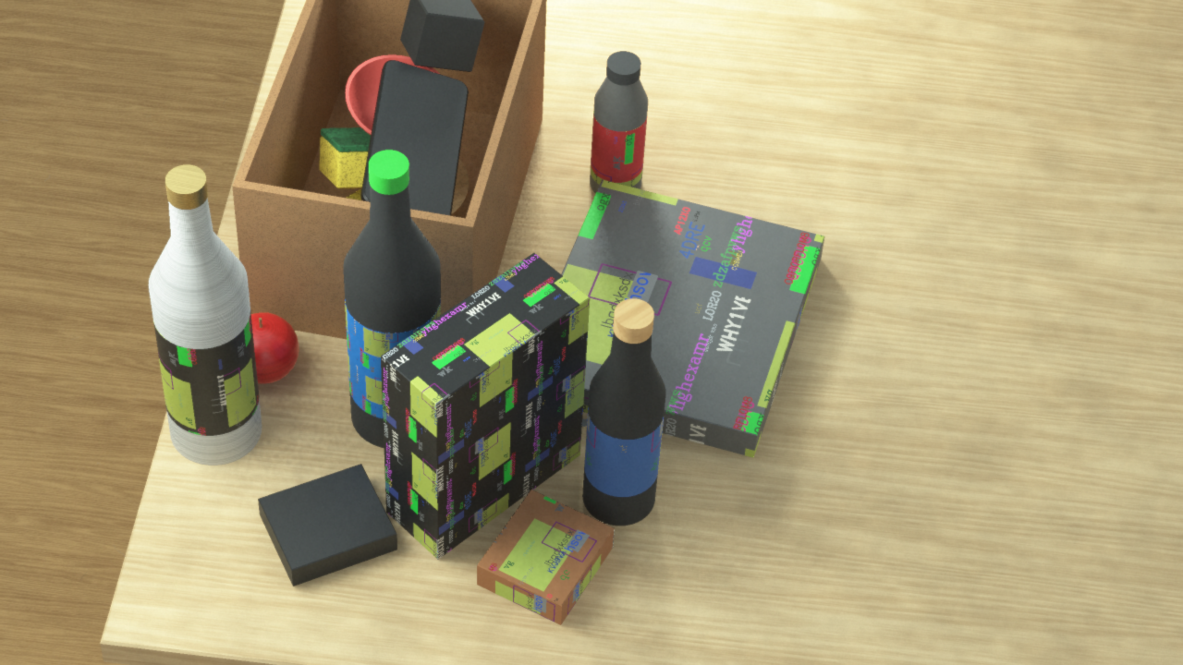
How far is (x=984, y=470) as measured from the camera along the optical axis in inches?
81.45

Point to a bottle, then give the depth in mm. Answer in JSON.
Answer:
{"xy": [619, 124], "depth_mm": 2175}

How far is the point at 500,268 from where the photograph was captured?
2.192 meters

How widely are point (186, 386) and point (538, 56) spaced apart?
1.532 feet

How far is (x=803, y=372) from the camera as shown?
6.985 ft

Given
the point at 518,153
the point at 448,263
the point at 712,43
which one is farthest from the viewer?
the point at 712,43

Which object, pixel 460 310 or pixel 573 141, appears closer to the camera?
pixel 460 310

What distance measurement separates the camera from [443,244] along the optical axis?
2014mm

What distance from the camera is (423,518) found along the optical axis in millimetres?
1964

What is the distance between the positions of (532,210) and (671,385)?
0.256 metres

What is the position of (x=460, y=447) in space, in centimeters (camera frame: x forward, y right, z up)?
(190.1, -10.0, -8.8)

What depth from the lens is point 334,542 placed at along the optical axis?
1.966 metres

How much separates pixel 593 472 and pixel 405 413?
179 mm

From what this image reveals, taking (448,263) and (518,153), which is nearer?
(448,263)

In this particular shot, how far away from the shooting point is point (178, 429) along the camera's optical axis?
6.620ft

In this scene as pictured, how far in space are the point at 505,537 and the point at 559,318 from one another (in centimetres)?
19.5

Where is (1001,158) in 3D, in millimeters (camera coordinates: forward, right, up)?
(2305, 381, 162)

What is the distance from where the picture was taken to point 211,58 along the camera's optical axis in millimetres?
3342
